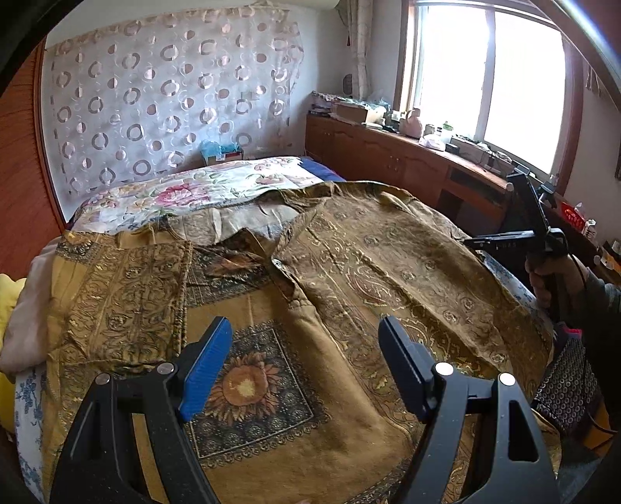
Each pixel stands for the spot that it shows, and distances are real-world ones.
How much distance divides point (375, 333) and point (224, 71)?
209.0cm

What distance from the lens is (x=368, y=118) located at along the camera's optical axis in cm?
149.9

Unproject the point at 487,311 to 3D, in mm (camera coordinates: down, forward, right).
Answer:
(58, 213, 212)

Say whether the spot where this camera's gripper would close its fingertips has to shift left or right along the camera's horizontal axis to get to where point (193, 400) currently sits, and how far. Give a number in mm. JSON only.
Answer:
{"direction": "left", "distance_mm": 37}

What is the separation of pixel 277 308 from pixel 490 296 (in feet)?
0.834

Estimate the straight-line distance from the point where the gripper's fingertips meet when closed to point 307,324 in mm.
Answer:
66

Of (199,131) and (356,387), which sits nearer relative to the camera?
(356,387)

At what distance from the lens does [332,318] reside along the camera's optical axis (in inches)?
8.23

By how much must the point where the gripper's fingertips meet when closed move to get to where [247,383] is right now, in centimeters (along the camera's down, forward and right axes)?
(5.5, 2.5, -4.1)

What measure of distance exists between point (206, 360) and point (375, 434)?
12.8 cm

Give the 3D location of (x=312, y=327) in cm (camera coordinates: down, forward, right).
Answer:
(5.5, 19.3, 0.7)

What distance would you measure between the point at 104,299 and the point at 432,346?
1.079 feet

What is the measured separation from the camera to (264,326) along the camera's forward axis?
7.80 inches

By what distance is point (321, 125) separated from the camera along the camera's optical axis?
1881 millimetres

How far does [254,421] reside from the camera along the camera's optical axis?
13.2 cm

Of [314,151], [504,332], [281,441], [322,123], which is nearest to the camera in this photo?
[281,441]

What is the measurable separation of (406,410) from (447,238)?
256 millimetres

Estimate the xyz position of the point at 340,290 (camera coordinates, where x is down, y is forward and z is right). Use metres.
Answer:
(0.030, 0.238, 0.036)

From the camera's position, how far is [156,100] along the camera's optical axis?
4.128 ft

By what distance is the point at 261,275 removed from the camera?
242 millimetres

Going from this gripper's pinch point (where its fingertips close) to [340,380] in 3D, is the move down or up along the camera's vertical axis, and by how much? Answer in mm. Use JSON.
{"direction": "down", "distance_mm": 54}

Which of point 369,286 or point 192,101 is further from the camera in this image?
point 192,101

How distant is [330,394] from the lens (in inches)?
5.97

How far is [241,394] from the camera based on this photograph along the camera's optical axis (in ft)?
0.486

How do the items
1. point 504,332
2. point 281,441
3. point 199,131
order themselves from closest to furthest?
point 281,441
point 504,332
point 199,131

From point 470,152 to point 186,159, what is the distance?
7.060 feet

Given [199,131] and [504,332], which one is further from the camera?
[199,131]
